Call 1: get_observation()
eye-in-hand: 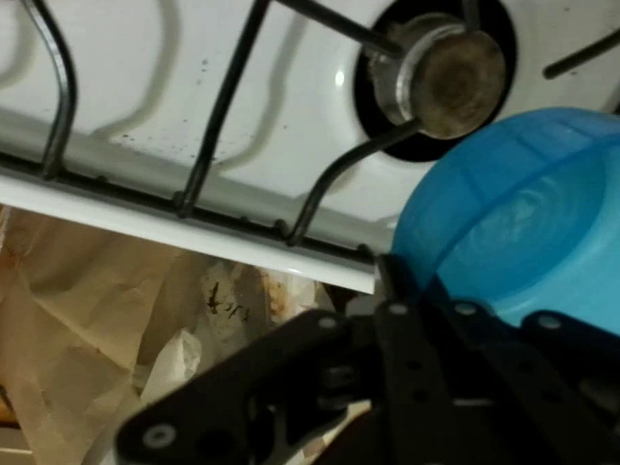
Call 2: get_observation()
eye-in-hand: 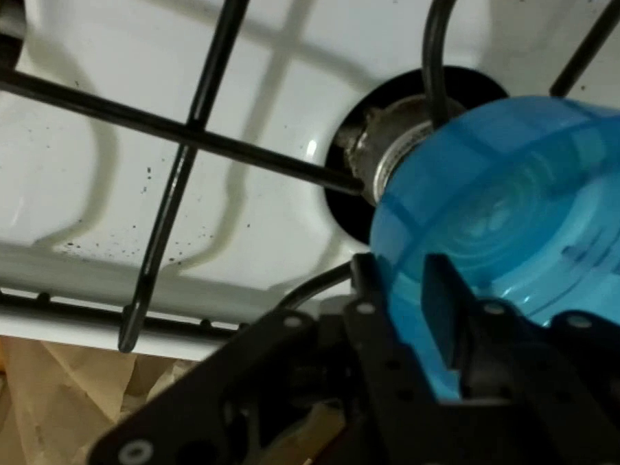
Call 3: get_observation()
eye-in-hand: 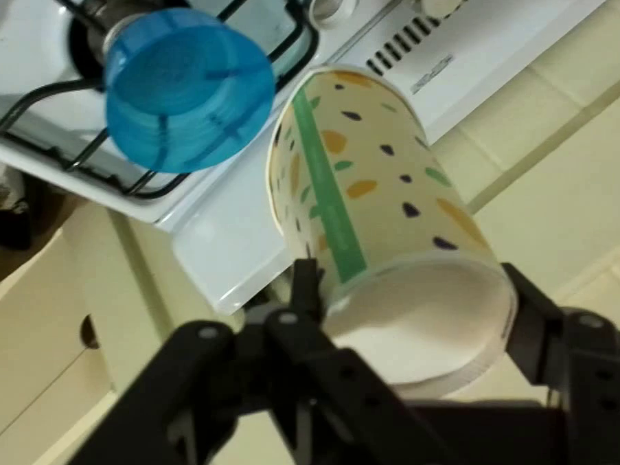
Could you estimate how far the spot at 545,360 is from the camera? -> About 12.8 cm
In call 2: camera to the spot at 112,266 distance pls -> About 24.8 cm
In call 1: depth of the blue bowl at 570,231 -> About 19.4 cm
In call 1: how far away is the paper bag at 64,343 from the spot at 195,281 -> About 12.7 cm
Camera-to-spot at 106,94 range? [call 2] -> About 20.1 cm
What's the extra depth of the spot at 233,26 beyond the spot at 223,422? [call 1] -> About 16.0 cm
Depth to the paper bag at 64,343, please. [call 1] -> About 42.4 cm
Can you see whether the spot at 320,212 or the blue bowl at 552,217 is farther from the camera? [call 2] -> The spot at 320,212
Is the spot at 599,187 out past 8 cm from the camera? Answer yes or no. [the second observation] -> Yes
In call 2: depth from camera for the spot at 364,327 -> About 11.7 cm
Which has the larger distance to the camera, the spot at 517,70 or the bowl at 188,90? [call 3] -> The spot at 517,70
